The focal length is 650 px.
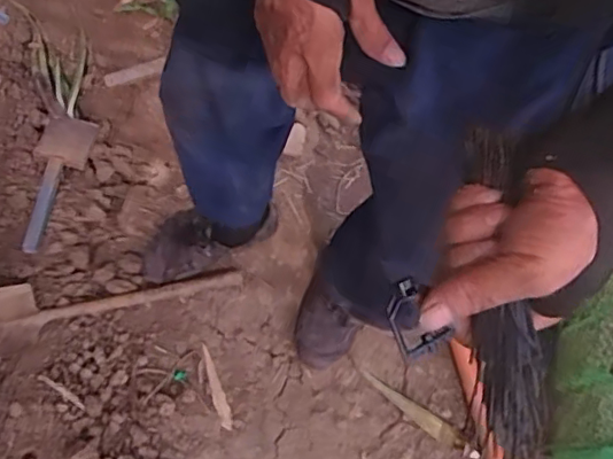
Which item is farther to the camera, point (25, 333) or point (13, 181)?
point (13, 181)

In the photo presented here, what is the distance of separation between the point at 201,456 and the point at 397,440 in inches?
12.97

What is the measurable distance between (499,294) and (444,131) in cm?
21.2

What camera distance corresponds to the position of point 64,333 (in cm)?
108.6

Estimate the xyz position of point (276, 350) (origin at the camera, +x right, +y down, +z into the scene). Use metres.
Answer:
(-0.055, 0.214, 1.158)

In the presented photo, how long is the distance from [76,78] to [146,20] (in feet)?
0.653

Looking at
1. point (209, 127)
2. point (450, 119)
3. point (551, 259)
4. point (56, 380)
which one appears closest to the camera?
point (551, 259)

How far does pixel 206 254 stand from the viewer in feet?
3.624

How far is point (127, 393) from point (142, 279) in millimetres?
195

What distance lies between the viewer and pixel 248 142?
72.4 centimetres

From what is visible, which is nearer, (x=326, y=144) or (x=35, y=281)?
(x=35, y=281)

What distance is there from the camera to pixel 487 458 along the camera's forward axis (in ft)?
3.722

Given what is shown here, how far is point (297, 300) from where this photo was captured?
1187mm

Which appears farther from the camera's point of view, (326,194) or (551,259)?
(326,194)

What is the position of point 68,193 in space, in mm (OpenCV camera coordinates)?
(-445, -67, 1172)

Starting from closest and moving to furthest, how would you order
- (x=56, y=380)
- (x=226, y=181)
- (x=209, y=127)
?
(x=209, y=127) → (x=226, y=181) → (x=56, y=380)

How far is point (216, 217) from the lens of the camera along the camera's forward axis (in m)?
1.042

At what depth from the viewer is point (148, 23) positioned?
1.299 metres

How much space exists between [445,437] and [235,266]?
46.0 centimetres

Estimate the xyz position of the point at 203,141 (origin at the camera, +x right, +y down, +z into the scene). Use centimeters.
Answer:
(-11.2, -9.5, 69.2)

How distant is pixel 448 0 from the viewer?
0.463 meters

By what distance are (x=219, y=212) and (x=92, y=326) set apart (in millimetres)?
321

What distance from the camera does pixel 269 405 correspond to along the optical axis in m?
1.124
